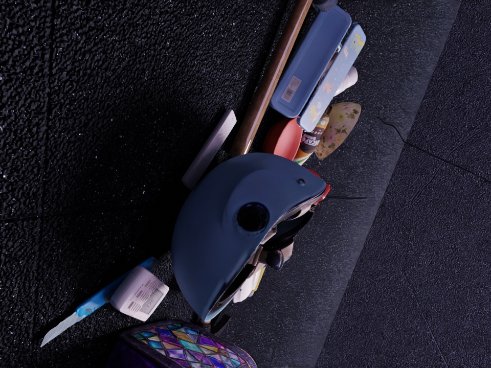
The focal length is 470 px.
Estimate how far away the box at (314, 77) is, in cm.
82.7
